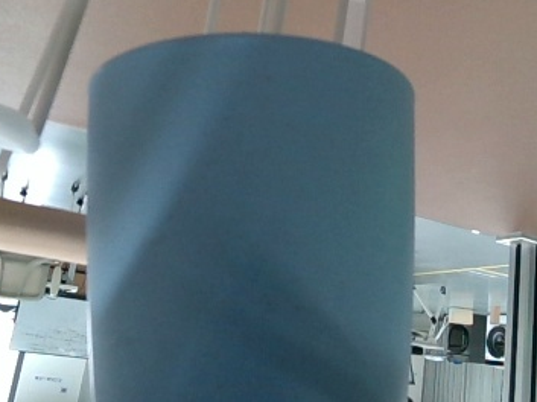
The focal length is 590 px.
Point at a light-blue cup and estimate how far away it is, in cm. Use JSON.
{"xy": [253, 297], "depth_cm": 9.9}
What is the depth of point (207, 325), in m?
0.099
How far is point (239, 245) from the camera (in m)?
0.098
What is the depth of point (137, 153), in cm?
10.2
